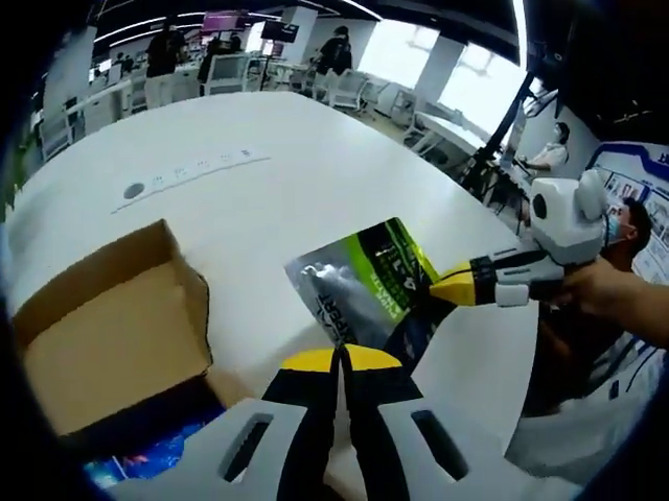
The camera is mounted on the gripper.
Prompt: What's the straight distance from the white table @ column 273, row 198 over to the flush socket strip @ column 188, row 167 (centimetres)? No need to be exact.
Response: roughly 17 cm

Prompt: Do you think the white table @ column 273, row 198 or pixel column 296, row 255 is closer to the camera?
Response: pixel column 296, row 255

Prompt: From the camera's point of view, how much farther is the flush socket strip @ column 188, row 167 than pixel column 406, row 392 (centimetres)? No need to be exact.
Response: roughly 22 cm

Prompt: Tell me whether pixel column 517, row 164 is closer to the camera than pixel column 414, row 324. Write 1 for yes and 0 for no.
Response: 0

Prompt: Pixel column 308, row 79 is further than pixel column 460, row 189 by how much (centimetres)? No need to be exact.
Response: roughly 230 cm

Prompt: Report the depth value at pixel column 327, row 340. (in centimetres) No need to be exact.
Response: roughly 18 cm

